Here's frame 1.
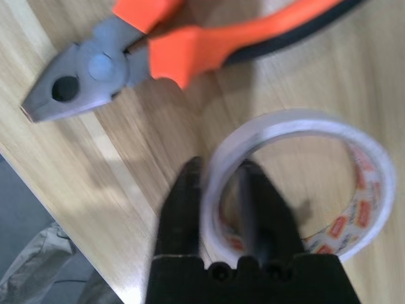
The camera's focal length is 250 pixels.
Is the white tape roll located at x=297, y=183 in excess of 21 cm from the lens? Nope.
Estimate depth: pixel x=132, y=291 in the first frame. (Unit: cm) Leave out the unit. 16
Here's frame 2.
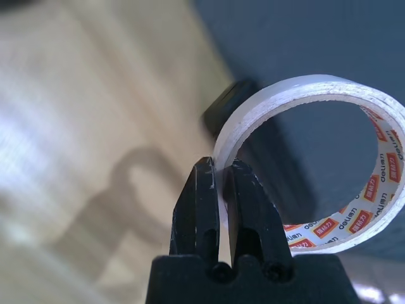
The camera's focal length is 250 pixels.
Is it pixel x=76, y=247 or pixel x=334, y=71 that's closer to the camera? pixel x=76, y=247
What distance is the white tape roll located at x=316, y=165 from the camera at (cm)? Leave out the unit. 30
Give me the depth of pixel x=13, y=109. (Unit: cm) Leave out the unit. 15
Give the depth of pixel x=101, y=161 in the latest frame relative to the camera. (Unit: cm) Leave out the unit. 18
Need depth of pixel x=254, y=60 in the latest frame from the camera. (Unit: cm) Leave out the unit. 26
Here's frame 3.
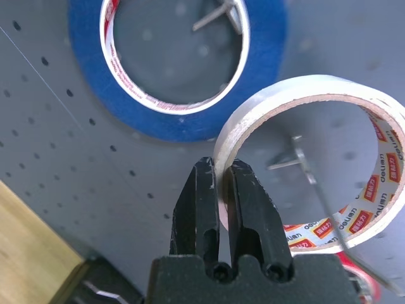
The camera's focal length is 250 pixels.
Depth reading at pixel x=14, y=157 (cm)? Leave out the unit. 22
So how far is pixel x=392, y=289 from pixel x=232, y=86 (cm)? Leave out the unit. 22
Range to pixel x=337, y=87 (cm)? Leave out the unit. 9
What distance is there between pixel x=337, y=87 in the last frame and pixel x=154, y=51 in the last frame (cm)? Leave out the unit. 10
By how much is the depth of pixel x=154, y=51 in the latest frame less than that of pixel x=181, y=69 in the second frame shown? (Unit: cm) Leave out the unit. 8
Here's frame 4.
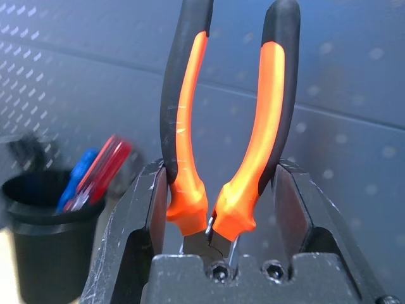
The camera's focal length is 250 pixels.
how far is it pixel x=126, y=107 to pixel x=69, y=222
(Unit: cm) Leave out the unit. 12
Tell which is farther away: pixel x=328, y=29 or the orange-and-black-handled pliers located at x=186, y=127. pixel x=328, y=29
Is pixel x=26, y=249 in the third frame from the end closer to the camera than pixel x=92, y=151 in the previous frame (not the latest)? Yep.
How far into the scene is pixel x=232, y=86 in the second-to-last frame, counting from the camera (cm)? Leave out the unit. 14
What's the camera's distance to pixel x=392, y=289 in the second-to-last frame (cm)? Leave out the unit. 21
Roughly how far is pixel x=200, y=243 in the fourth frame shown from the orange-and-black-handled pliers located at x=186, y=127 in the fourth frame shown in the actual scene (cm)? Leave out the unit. 6
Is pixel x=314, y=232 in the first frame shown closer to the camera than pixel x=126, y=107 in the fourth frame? Yep.
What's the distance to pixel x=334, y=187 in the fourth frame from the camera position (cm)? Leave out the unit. 17
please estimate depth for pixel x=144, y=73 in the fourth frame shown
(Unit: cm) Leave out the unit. 23
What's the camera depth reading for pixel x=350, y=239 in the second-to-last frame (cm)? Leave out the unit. 13
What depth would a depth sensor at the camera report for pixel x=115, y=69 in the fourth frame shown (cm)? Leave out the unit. 25
